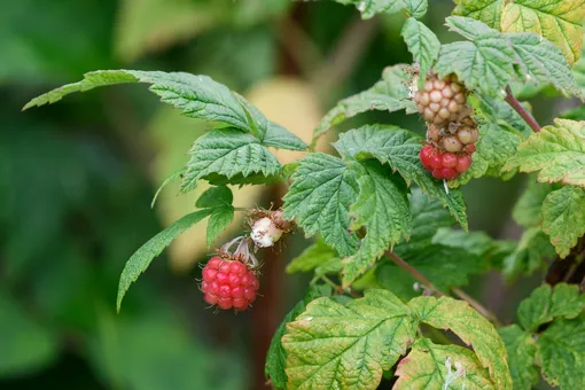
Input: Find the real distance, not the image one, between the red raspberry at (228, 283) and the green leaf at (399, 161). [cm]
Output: 6.1cm
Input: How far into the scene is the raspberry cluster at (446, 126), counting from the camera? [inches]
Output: 13.0in
